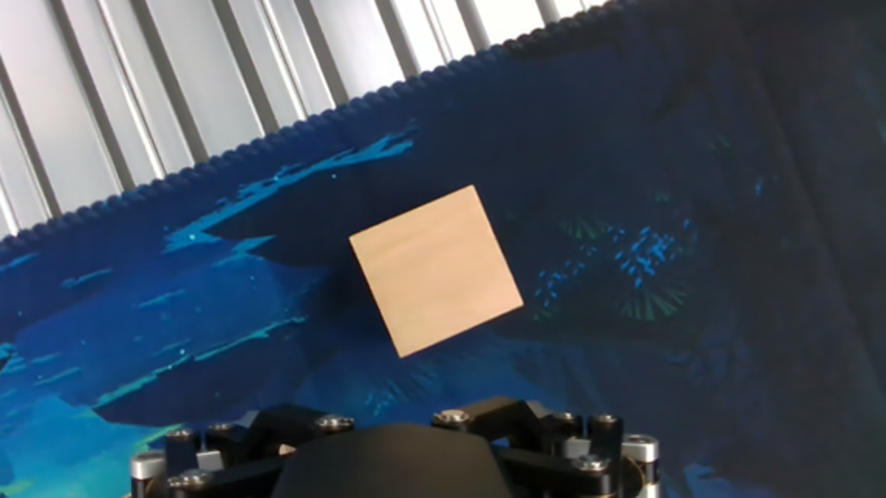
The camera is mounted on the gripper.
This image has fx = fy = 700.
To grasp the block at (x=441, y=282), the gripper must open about 6.0 centimeters.
